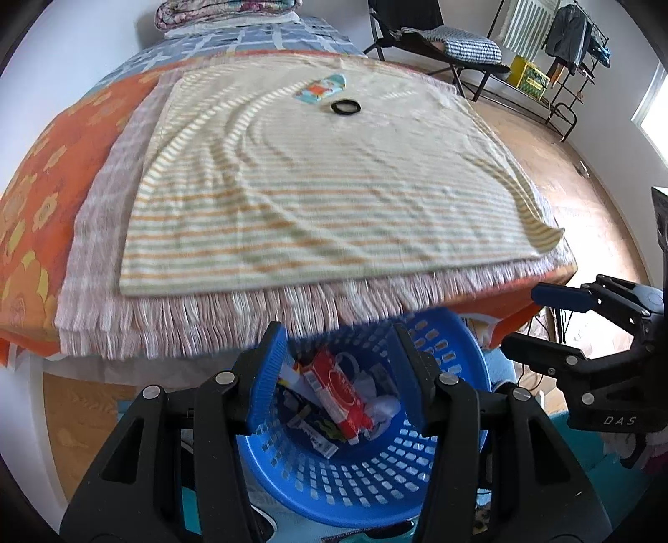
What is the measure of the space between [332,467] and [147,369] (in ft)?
1.259

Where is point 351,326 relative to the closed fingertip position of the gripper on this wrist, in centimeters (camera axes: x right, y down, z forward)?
(1.1, 0.8, 4.2)

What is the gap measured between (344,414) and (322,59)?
0.622 metres

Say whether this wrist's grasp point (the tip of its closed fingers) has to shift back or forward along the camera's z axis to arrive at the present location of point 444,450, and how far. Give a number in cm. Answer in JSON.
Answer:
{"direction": "back", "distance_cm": 8.4}

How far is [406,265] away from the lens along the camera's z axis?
0.201m

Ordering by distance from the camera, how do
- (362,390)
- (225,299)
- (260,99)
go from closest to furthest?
(225,299)
(260,99)
(362,390)

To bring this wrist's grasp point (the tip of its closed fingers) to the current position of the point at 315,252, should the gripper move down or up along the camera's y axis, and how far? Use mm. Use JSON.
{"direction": "up", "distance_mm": 43}

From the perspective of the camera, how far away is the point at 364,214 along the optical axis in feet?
0.718

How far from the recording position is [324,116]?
28.3 cm

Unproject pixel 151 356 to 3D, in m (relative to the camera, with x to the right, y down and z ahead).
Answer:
(-0.133, 0.067, 0.142)

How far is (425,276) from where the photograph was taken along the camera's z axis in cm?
20.5

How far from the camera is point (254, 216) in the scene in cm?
19.7

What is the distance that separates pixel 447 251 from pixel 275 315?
15.7 centimetres

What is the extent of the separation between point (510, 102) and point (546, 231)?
246.8 cm

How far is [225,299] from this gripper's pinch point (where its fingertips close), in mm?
84

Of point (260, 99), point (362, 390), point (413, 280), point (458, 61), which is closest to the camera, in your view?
point (413, 280)

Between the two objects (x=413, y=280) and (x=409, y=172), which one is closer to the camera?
(x=413, y=280)

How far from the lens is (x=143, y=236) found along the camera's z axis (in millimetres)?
170

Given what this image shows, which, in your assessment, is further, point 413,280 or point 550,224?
point 550,224

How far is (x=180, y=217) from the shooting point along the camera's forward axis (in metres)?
0.185

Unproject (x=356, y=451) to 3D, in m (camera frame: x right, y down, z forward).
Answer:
(0.035, 0.305, 0.337)

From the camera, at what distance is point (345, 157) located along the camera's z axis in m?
0.249

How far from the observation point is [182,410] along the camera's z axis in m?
0.062

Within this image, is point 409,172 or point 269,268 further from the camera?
point 409,172

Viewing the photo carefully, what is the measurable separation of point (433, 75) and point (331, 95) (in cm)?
177.3

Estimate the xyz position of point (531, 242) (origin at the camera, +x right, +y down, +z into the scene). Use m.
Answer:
(0.251, -0.028, 0.259)

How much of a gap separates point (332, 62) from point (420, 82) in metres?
0.196
